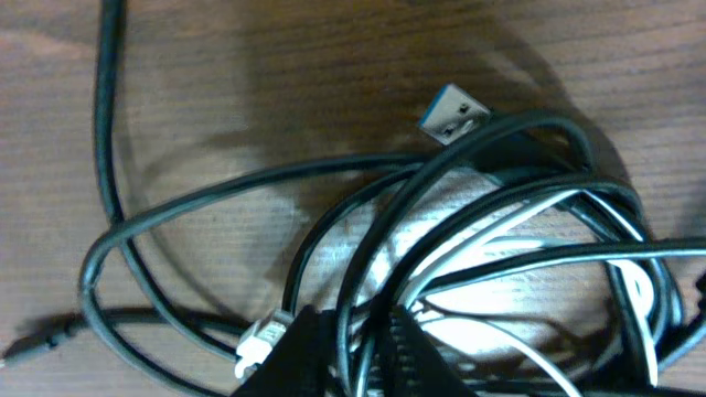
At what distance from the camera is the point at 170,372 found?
0.149 metres

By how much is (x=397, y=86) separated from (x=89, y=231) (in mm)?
114

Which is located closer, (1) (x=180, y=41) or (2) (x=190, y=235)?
(1) (x=180, y=41)

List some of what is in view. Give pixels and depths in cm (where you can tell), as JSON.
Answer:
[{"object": "white plug", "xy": [259, 344]}, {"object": "silver-blue USB plug", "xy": [455, 114], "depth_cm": 9.6}]

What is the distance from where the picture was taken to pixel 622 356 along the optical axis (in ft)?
0.385

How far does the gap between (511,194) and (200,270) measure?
4.09 inches

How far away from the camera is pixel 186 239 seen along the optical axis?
0.397 ft

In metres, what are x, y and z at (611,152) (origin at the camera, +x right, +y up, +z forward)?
(0.072, 0.013, 0.100)

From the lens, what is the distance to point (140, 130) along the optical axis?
0.348ft

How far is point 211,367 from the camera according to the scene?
146 mm

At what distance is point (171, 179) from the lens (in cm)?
11.2

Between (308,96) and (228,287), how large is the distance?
7.4cm

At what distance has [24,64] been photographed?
100mm

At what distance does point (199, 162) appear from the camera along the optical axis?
10.9 centimetres

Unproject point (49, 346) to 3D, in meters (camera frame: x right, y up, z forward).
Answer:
(-0.122, -0.059, 0.141)

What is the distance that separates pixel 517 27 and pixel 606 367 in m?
0.116

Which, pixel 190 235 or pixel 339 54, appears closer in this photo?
pixel 339 54

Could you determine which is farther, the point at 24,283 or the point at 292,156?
the point at 24,283
